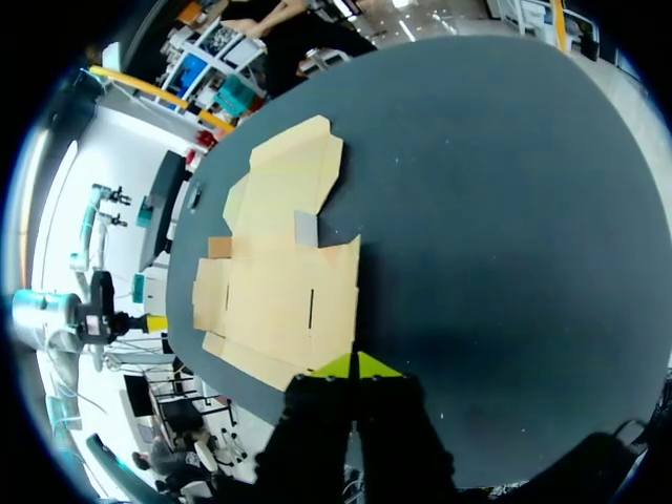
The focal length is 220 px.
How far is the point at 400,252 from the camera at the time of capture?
199mm

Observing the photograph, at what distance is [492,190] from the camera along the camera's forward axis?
16.3 cm

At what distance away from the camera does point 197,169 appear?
62.5 centimetres

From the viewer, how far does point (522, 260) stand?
14.3cm

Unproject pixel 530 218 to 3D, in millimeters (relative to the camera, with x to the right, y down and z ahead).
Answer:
(158, -45, 142)

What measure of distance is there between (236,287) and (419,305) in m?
0.28

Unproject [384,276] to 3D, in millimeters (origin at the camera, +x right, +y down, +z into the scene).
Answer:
(31, 7, 203)

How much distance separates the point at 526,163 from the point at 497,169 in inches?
1.44

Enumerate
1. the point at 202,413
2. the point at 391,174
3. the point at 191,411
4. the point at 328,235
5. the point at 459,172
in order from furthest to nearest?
the point at 191,411, the point at 202,413, the point at 328,235, the point at 391,174, the point at 459,172

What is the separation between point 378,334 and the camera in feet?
0.64

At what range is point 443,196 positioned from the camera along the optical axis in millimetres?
186

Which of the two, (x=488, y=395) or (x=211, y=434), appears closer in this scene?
(x=488, y=395)

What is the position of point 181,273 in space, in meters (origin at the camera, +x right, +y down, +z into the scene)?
(-0.490, 0.011, 0.496)

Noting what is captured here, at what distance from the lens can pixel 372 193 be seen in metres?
0.23

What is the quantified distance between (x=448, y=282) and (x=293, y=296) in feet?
0.57

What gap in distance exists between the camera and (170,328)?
20.35 inches

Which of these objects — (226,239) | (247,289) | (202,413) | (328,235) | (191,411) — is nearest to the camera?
(328,235)

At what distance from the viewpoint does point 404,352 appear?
18.1 cm

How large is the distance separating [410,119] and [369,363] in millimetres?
267

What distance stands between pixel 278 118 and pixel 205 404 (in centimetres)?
273.7

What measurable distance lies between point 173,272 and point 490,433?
0.83 metres

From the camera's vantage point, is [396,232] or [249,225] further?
[249,225]

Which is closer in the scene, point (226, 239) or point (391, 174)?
point (391, 174)
